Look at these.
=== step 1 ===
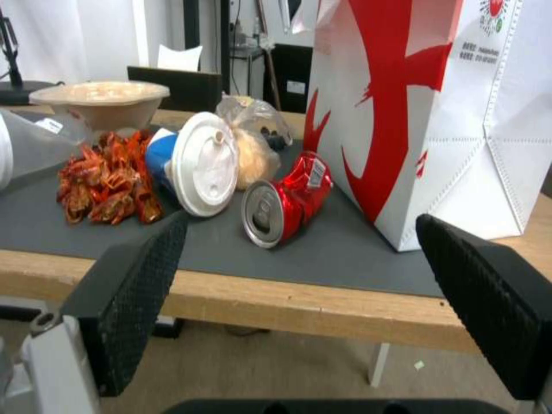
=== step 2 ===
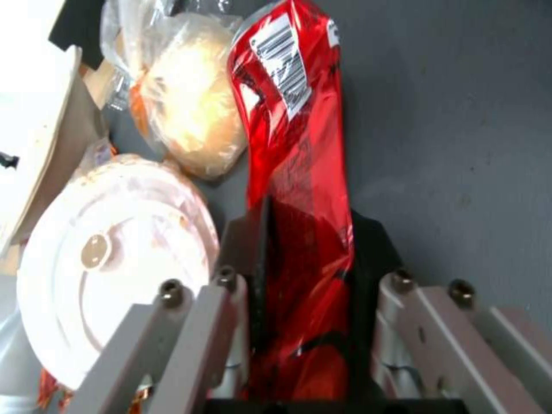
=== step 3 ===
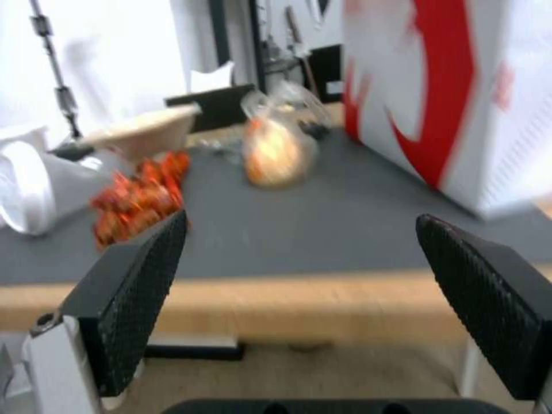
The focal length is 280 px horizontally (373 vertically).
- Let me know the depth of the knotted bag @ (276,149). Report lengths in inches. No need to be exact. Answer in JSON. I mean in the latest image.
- {"answer_in": 14}
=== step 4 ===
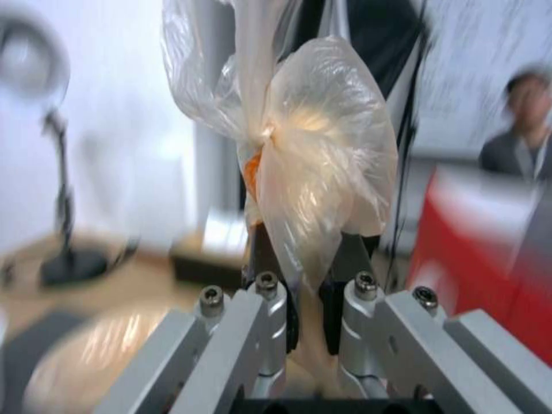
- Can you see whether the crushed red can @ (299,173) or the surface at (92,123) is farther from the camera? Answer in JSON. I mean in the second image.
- {"answer": "surface at (92,123)"}
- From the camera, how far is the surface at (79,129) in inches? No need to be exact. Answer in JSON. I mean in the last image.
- {"answer_in": 32}
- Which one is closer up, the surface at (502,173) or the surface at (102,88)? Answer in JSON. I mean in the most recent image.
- {"answer": "surface at (102,88)"}
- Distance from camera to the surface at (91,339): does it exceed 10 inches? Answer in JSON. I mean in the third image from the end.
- {"answer": false}
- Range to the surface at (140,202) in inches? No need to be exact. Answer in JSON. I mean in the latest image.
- {"answer_in": 31}
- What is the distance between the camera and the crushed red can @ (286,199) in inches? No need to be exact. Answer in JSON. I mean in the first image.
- {"answer_in": 11}
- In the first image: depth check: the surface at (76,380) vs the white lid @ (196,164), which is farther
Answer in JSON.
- {"answer": "white lid @ (196,164)"}
